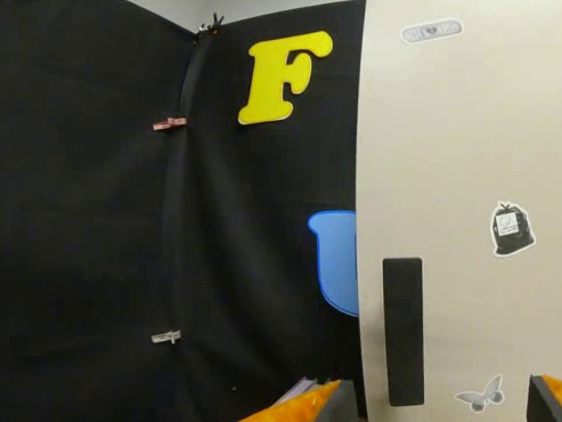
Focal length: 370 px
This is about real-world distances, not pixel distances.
Question: Pixel 298,169 is how far from pixel 267,388?
Answer: 26.2 inches.

Question: What distance separates pixel 345,326 from the camera?
Answer: 33.1 inches.

Question: Guess how far pixel 298,169 is from the lens.
Answer: 35.3 inches.

Question: Find the depth of pixel 265,309.
Answer: 36.7 inches.

Question: Find the distance between pixel 147,329 and the camera.
Answer: 37.3 inches.

Question: Pixel 140,79 is how far from the camera?
Answer: 36.9 inches.

Question: Checking: how far is pixel 267,388 from my camera right now?
Answer: 36.8 inches.

